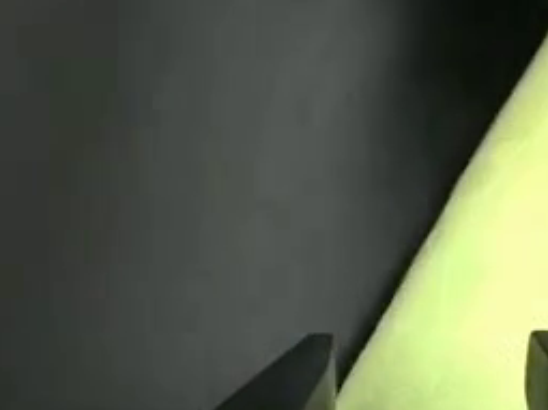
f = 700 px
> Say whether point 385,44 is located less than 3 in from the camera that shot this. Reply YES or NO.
NO.
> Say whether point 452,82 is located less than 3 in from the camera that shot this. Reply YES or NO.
NO.
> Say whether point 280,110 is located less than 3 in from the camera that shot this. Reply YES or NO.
NO.
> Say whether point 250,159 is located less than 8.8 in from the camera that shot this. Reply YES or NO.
YES.
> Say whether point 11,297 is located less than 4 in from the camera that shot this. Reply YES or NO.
NO.
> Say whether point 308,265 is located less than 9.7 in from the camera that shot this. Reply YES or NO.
YES.
